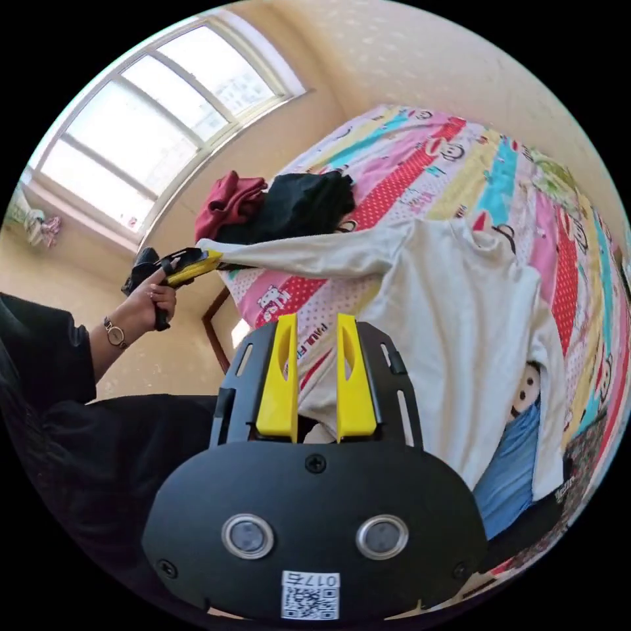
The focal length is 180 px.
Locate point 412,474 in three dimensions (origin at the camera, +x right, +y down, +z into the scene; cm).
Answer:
(2.9, 4.5, 3.9)

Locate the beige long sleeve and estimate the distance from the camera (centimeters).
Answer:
[459, 328], 32.0 centimeters

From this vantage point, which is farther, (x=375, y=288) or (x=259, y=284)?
(x=259, y=284)

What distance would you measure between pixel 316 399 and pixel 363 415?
347 millimetres

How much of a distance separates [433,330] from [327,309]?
0.811ft

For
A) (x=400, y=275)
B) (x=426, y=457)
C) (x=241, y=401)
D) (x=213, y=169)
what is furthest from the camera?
(x=213, y=169)

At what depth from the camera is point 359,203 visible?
511 mm

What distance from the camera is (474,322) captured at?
0.310 meters

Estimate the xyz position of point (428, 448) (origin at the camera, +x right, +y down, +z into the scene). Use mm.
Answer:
(217, 239, 265)

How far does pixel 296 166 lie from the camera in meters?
0.712

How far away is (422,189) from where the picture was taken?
43.2cm

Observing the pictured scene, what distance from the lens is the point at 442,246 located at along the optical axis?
0.375 meters

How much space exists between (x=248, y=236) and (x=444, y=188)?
65.4 centimetres

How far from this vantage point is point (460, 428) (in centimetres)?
26.3

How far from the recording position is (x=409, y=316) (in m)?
0.368

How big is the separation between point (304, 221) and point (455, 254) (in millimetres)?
399

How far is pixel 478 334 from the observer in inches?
11.84

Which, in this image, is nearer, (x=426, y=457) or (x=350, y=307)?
(x=426, y=457)
